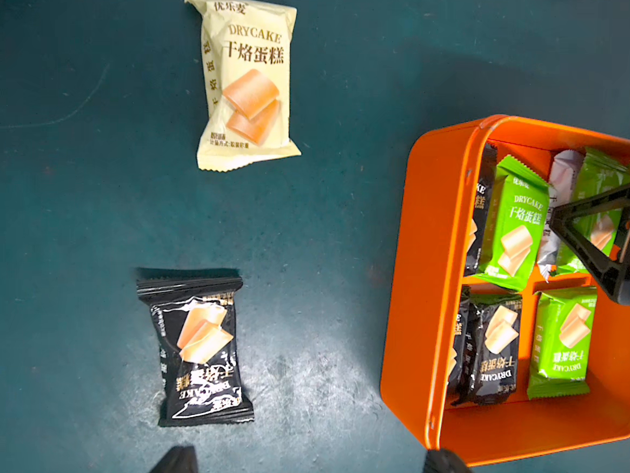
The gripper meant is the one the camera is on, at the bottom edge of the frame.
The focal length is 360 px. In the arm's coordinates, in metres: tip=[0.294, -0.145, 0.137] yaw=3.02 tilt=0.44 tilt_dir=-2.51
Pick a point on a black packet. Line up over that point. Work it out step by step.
Black packet: at (198, 349)
Where the gripper would land: (242, 322)
Error right in the image ≈ -0.025 m
Error up in the image ≈ -0.006 m
Image right, in the arm's axes = (cos(yaw), sin(yaw)) = (cos(3.02), sin(3.02)) = (-0.993, 0.121)
Image up, in the arm's axes = (-sin(yaw), cos(yaw)) = (-0.121, -0.993)
Move = error right * image right + error up * image up = -0.025 * (-0.993, 0.121) + (-0.006) * (-0.121, -0.993) = (0.026, 0.003) m
Target = tip + move = (0.294, -0.145) + (0.026, 0.003) = (0.320, -0.142) m
Distance to move = sqrt(0.026^2 + 0.003^2) = 0.026 m
Lined up before the move (within 0.02 m)? 0.026 >= 0.02, so no
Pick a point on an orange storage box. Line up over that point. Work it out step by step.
Orange storage box: at (411, 288)
Where the gripper would land: (242, 322)
Error right in the image ≈ 0.098 m
Error up in the image ≈ 0.016 m
Image right, in the arm's axes = (cos(yaw), sin(yaw)) = (cos(3.02), sin(3.02)) = (-0.993, 0.121)
Image up, in the arm's axes = (-sin(yaw), cos(yaw)) = (-0.121, -0.993)
Move = error right * image right + error up * image up = 0.098 * (-0.993, 0.121) + 0.016 * (-0.121, -0.993) = (-0.099, -0.004) m
Target = tip + move = (0.294, -0.145) + (-0.099, -0.004) = (0.195, -0.149) m
Distance to move = sqrt((-0.099)^2 + (-0.004)^2) = 0.099 m
Lined up before the move (within 0.02 m)? 0.099 >= 0.02, so no
